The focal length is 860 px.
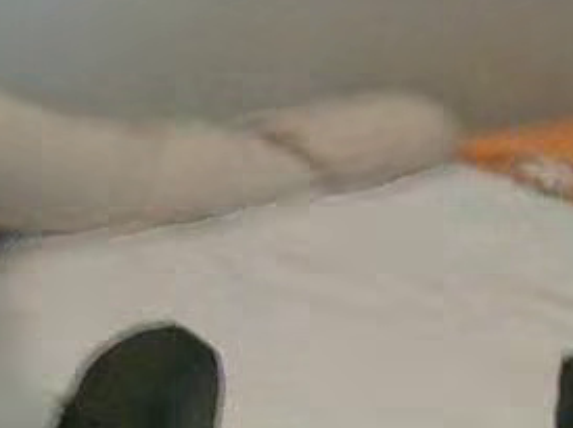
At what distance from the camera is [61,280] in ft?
2.963

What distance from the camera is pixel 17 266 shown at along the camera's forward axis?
949 mm

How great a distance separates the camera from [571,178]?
3.582 feet

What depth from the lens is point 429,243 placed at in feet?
3.073

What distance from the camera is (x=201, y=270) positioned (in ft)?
2.971

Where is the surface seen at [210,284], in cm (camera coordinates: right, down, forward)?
(-7.6, 7.4, 87.1)

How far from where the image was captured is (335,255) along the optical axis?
36.28 inches

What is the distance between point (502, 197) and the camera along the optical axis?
1.059 metres

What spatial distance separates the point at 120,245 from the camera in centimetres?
98.6

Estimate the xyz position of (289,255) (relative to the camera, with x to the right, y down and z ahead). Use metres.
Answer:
(0.005, 0.047, 0.928)

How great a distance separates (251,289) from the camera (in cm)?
85.6
